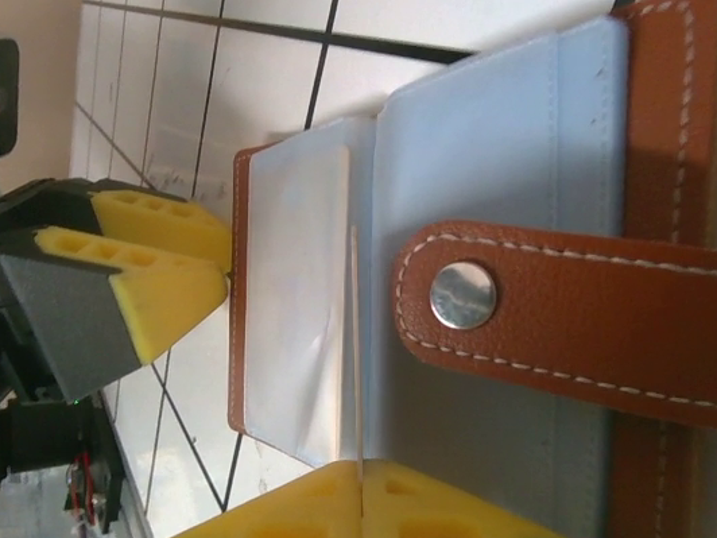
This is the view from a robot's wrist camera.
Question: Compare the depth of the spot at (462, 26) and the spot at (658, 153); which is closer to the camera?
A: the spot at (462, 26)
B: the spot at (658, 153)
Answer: B: the spot at (658, 153)

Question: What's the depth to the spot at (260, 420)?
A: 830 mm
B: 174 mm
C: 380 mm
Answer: B: 174 mm

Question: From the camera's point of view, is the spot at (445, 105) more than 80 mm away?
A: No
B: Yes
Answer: B: Yes

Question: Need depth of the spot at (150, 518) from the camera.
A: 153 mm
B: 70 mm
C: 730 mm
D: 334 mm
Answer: D: 334 mm

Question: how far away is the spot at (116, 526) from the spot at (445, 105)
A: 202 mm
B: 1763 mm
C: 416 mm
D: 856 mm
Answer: C: 416 mm

